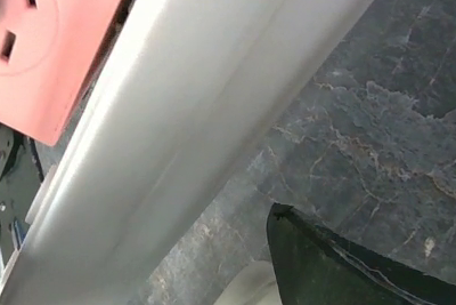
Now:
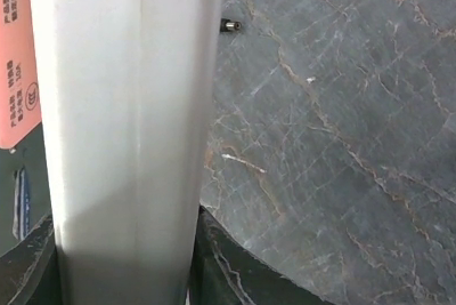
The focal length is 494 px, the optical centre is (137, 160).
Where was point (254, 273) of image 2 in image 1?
on the gripper
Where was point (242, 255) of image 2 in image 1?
on the gripper
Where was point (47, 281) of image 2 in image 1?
on the gripper
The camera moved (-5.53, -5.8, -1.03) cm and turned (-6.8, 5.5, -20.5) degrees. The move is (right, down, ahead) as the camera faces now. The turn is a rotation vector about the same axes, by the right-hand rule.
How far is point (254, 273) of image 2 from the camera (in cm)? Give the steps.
Match in image 1: it moves with the camera, so can't triangulate
Depth by eye ≈ 9.2 cm
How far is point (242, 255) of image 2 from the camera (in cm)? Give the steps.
Match in image 1: it moves with the camera, so can't triangulate
Depth by eye ≈ 10.1 cm
